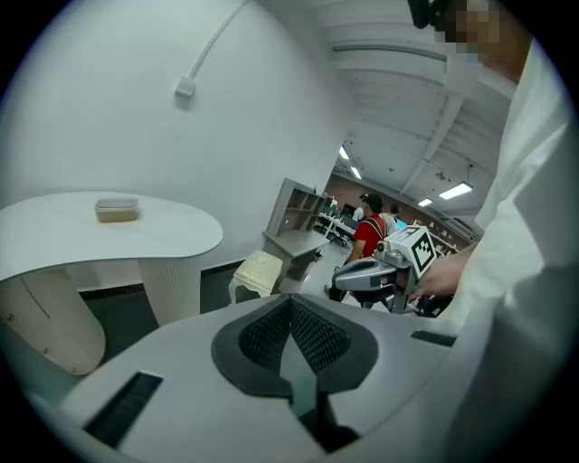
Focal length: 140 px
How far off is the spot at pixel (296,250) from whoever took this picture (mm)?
1389mm or so.
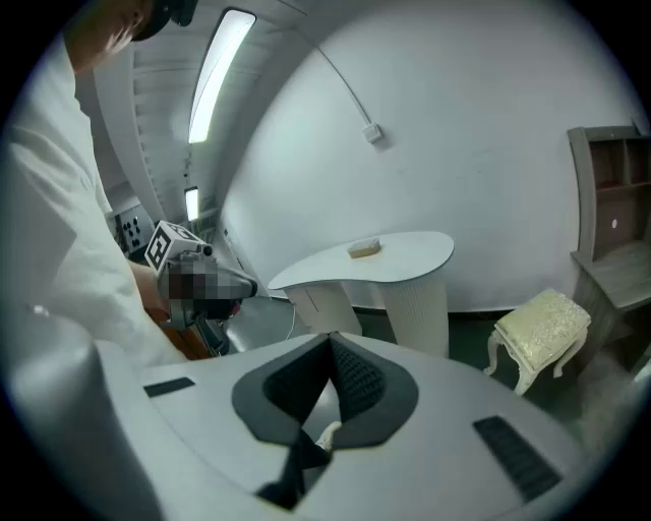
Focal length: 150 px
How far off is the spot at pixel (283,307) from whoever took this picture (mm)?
2799mm or so.
